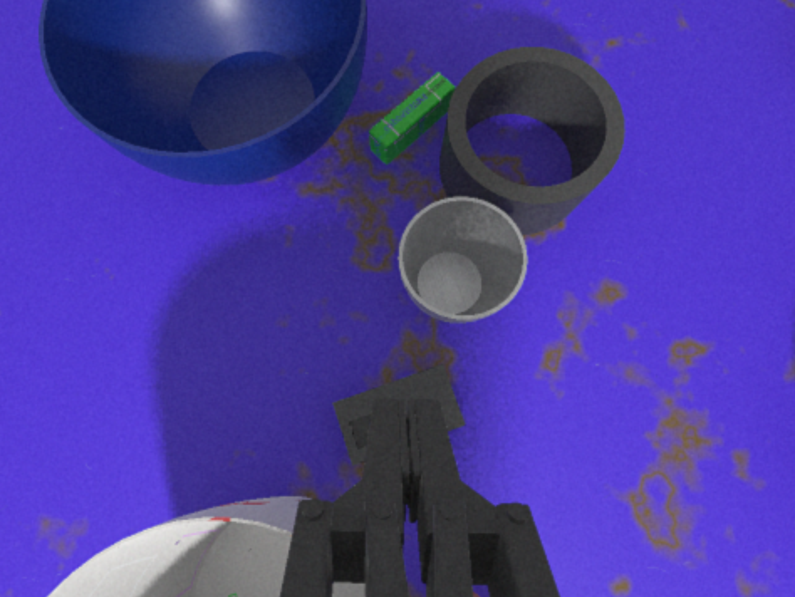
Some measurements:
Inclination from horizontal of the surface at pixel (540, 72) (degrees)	90
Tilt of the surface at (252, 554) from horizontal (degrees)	0
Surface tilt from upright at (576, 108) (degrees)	0
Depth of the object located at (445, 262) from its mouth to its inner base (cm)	5.4
